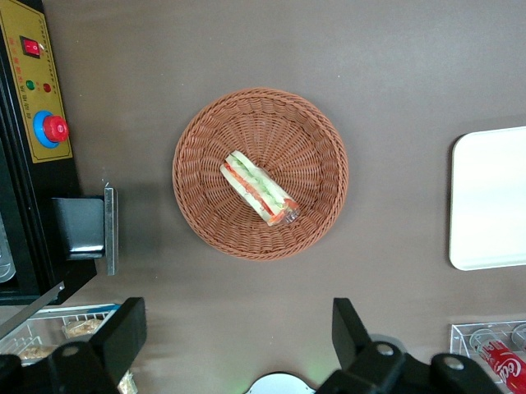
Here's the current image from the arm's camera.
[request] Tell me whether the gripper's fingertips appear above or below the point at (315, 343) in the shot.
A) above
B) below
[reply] A
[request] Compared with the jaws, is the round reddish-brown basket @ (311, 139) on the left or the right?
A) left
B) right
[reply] B
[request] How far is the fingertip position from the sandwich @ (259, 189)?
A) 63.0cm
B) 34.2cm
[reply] B
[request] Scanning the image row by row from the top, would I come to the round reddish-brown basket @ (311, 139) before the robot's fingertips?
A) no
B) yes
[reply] B
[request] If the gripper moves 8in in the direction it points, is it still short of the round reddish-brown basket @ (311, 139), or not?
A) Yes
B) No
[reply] A
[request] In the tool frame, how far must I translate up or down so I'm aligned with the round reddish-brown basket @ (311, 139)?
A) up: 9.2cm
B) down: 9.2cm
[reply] A
